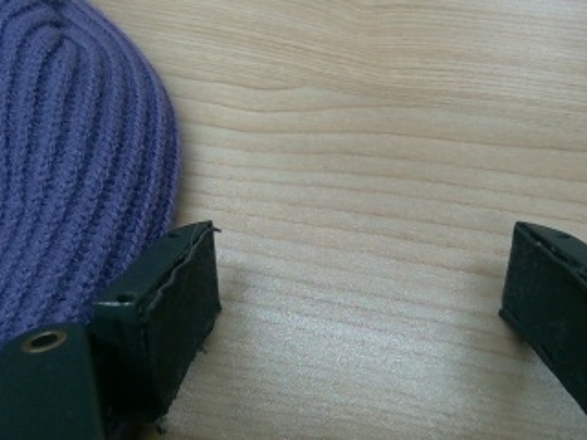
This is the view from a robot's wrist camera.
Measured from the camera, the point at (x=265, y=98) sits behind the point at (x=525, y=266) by 2.3 inches.
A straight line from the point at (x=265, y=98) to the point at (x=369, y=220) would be 2.3 inches long.
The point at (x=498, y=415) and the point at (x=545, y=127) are 3.5 inches apart.
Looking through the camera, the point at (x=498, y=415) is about 3.5 inches away.
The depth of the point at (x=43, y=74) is 4.9 inches.
